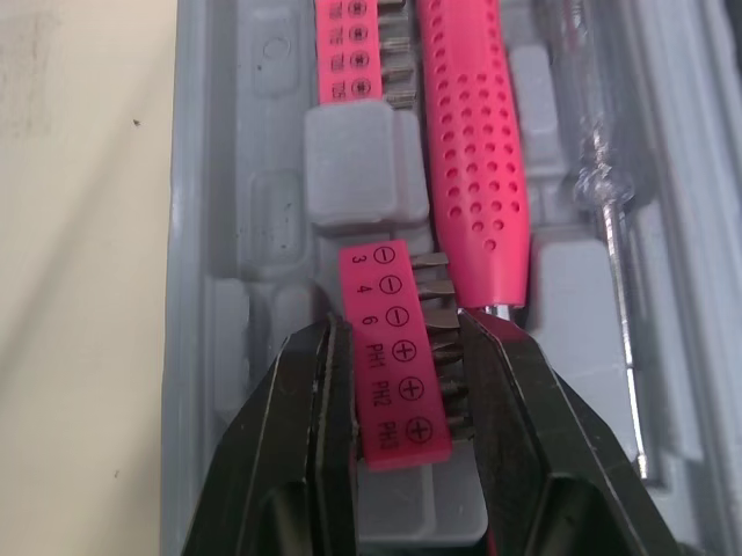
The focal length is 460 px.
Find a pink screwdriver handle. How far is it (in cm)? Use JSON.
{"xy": [480, 196], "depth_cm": 10.3}
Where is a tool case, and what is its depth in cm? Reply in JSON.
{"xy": [259, 236], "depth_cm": 11.2}
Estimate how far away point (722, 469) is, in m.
0.084
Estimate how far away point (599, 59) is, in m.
0.112
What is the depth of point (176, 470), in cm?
9.6
